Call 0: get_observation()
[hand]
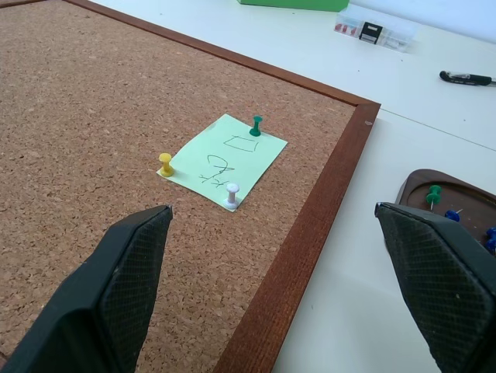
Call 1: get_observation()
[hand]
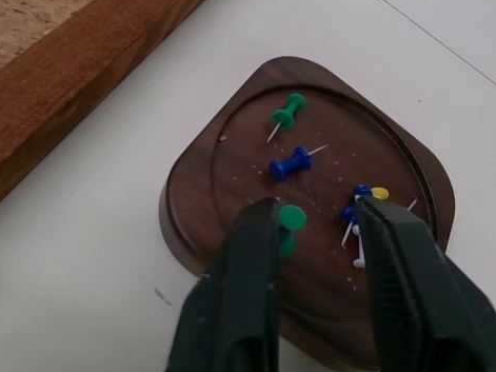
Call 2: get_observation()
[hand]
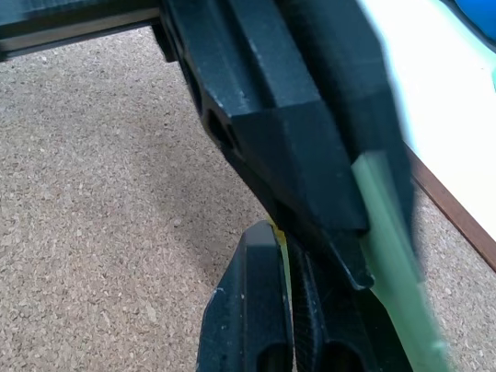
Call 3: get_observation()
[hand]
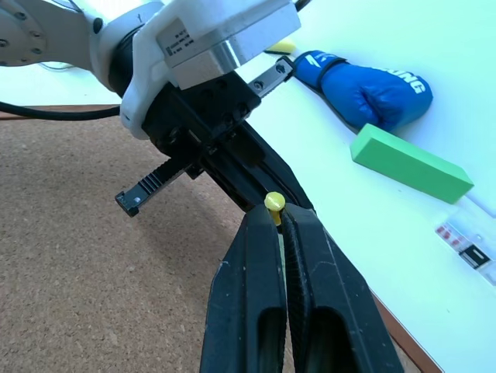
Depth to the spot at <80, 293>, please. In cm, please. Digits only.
18.9
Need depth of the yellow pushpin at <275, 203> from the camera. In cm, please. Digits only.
9.4
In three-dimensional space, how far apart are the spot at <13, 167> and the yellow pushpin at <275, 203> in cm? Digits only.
23.7
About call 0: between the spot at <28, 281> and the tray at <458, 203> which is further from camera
tray at <458, 203>
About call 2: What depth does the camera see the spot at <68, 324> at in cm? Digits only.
13.8
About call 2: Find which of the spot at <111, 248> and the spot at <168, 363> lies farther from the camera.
spot at <111, 248>
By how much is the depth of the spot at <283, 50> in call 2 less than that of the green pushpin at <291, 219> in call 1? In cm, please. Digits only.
4.4
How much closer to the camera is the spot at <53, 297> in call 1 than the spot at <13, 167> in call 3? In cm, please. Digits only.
13.2
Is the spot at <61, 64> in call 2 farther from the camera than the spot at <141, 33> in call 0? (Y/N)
N
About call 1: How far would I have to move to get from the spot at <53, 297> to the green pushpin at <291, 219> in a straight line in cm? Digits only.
6.1
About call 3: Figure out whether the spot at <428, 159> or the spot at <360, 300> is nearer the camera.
spot at <360, 300>
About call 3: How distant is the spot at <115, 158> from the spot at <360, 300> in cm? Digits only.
26.9
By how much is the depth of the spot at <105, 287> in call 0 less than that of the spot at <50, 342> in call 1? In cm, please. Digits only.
3.9
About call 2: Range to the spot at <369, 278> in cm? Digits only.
5.7
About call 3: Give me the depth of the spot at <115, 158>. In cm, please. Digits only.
28.3
